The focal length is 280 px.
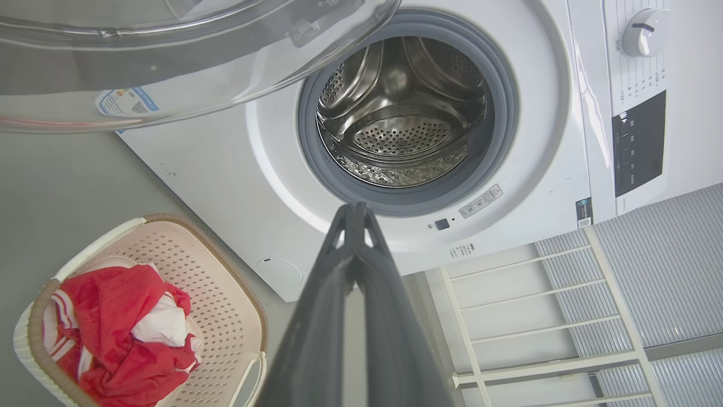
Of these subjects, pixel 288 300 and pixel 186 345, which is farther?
pixel 288 300

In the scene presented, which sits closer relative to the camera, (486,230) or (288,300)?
(486,230)

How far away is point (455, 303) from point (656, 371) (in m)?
1.035

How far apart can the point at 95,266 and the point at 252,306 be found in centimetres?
24.1

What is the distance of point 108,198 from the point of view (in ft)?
1.539

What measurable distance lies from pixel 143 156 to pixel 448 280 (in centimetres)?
181.4

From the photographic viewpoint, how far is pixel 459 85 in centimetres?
42.1

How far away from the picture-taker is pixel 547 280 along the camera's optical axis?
159.4cm

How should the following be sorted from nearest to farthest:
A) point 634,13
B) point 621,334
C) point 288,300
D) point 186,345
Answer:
point 634,13, point 186,345, point 288,300, point 621,334

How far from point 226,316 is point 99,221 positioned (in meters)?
0.267

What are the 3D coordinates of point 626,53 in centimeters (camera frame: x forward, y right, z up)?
(35.0, 36.1, 19.3)

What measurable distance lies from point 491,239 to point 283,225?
1.354ft

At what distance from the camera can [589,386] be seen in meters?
1.427

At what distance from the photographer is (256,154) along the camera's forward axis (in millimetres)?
483

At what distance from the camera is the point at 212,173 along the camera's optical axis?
1.706ft

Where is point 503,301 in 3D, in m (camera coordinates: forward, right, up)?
(1.693, 0.894, -0.656)

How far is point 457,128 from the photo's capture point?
1.534 feet

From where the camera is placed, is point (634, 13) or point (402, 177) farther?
point (402, 177)

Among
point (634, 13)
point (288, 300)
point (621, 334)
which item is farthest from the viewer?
point (621, 334)

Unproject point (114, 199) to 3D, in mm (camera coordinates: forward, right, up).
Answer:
(477, -439, -7)

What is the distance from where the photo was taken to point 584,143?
41.1 cm

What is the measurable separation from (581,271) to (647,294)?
29.7cm

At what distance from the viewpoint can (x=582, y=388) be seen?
56.87 inches
